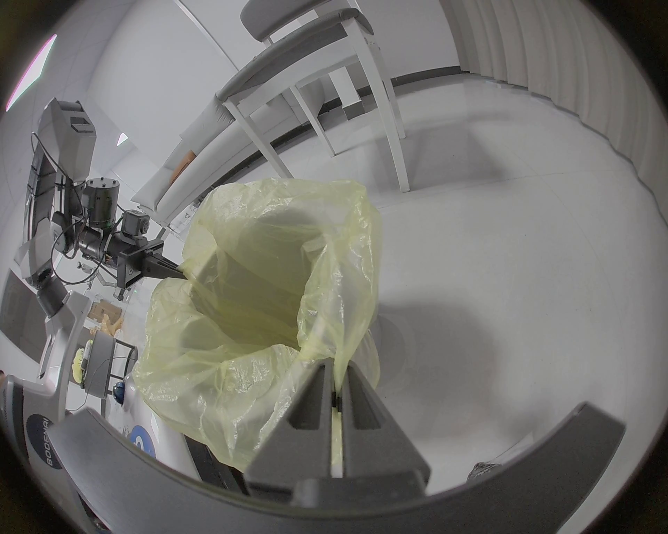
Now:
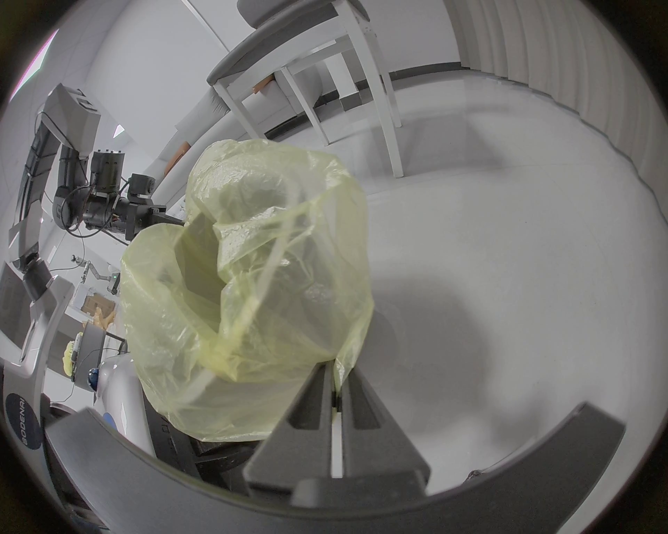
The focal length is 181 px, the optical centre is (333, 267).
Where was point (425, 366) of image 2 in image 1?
[432, 370]
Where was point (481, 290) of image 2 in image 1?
[482, 301]
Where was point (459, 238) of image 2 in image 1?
[463, 252]
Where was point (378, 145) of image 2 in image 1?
[384, 157]
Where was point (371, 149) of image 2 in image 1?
[376, 161]
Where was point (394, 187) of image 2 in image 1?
[401, 202]
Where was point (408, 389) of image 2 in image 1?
[418, 391]
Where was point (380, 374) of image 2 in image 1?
[392, 379]
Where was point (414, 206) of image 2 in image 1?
[421, 221]
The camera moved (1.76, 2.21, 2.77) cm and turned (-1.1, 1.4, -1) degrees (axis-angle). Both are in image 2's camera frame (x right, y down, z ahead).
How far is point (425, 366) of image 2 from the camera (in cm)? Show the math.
Same point in image 1: (432, 370)
Lens distortion: too large to triangulate
Depth ≈ 21.7 cm
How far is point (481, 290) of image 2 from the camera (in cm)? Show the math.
Same point in image 1: (482, 301)
Lens distortion: too large to triangulate
Depth ≈ 22.8 cm
